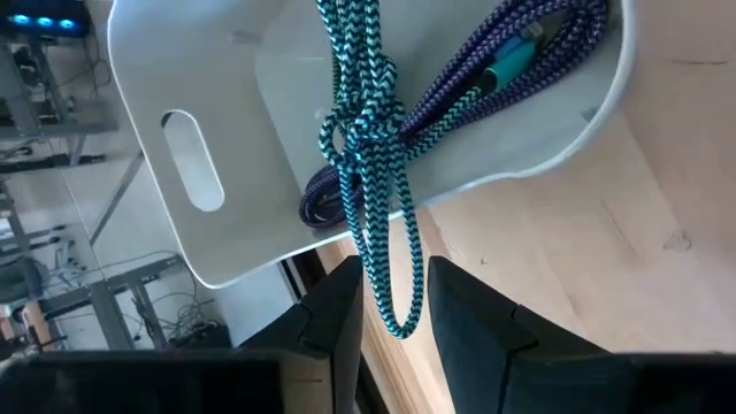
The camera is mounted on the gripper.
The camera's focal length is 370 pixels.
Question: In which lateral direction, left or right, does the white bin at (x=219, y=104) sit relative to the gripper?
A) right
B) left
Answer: B)

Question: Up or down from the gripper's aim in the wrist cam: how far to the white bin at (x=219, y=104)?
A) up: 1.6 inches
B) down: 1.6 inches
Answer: A)

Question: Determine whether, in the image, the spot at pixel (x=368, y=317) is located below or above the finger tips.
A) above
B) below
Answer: B)

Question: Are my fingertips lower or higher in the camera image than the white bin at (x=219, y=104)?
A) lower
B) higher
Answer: A)

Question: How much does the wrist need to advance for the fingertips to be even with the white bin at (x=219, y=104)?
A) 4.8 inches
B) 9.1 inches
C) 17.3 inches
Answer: A)

